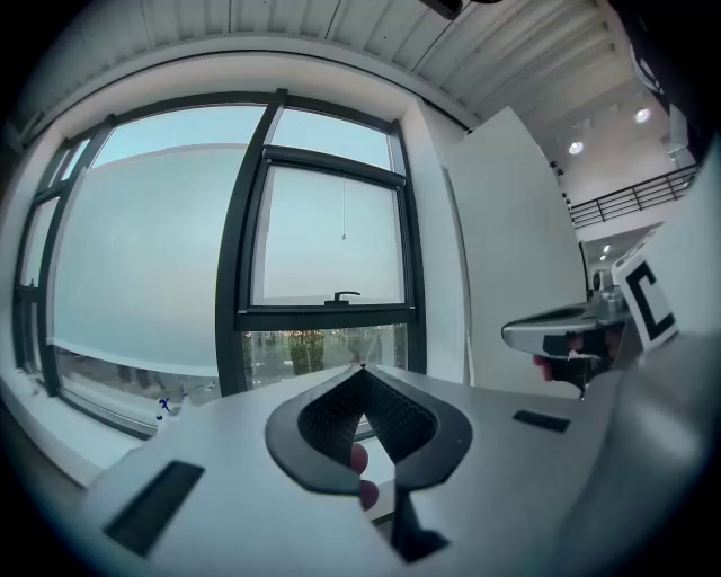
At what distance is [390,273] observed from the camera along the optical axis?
955 millimetres

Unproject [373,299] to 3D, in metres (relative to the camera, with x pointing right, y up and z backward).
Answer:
(0.064, -0.070, -0.894)

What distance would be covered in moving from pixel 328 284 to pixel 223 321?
475mm

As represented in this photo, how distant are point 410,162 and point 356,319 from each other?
1.08 m

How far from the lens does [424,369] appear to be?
0.83 m

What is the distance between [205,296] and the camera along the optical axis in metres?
0.57

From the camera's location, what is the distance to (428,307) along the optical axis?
0.86 m

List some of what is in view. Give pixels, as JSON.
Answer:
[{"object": "cord", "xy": [344, 237]}]

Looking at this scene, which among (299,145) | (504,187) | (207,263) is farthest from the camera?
(299,145)

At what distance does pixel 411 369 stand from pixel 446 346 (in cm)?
28.8

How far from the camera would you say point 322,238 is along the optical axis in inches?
32.59

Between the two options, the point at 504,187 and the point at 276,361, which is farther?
the point at 276,361

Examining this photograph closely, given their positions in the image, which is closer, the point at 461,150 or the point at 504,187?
the point at 504,187

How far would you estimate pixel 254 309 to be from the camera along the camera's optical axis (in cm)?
60.6

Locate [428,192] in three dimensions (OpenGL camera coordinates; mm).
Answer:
(378, 528, -848)

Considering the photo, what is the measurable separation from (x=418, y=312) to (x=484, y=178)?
27.69 inches

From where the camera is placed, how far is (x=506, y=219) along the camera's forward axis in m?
0.47

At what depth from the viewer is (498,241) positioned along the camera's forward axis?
0.51 metres
